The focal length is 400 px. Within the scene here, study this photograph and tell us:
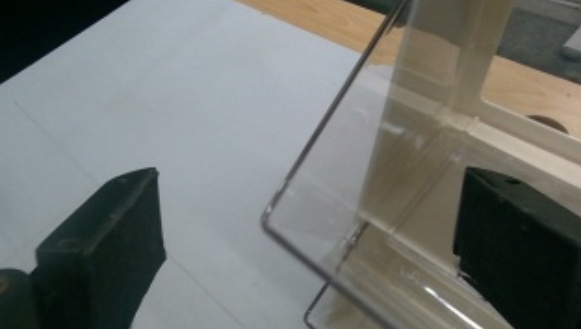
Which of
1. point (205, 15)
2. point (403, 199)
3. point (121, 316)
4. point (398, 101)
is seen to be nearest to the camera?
point (121, 316)

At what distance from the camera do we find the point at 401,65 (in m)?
0.14

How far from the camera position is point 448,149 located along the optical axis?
0.712ft

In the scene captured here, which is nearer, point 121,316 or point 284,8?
point 121,316

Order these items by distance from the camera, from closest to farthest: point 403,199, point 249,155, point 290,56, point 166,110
point 403,199 < point 249,155 < point 166,110 < point 290,56

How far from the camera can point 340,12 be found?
54.2cm

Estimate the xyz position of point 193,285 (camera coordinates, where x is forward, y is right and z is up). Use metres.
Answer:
(0.322, -0.078, -0.098)

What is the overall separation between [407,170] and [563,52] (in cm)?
146.1

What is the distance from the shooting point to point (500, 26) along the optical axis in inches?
7.29

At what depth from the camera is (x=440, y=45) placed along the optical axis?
163 millimetres

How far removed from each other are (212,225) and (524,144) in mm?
244

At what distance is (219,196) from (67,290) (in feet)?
1.01

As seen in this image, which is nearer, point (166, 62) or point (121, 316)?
point (121, 316)

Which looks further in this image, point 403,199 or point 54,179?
point 54,179

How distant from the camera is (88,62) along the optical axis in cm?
50.6

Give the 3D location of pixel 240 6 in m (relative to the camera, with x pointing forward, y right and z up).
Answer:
(0.541, -0.068, 0.212)

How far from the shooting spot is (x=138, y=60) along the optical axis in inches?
19.60

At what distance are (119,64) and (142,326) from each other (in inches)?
13.07

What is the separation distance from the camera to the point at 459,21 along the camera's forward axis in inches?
6.53

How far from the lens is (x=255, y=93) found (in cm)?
44.3

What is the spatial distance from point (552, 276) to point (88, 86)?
51.3cm

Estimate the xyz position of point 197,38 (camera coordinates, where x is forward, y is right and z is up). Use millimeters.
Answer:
(512, -119, 161)

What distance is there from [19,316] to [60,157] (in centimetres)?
41.9
